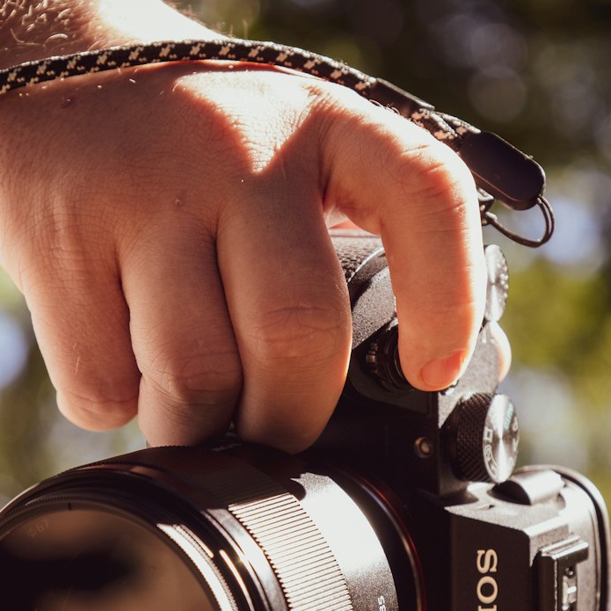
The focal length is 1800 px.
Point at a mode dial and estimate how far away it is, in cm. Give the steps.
Position in the image: (483, 438)
Opposite edges: (481, 482), (485, 392)
Apparent span = √((485 − 481)² + (482 − 392)²) = 90 px
Real span ≈ 2.1 cm
Depth = focal length × real span ÷ apparent span = 1800 × 2.1 ÷ 90 = 42.0 cm
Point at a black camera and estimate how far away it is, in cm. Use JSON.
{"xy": [278, 609], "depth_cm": 36.0}
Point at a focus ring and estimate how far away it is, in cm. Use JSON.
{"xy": [300, 595], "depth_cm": 36.8}
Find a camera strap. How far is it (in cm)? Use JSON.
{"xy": [453, 132], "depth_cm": 39.7}
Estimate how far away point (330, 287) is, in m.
0.35
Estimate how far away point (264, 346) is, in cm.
35.4
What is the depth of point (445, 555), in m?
0.42
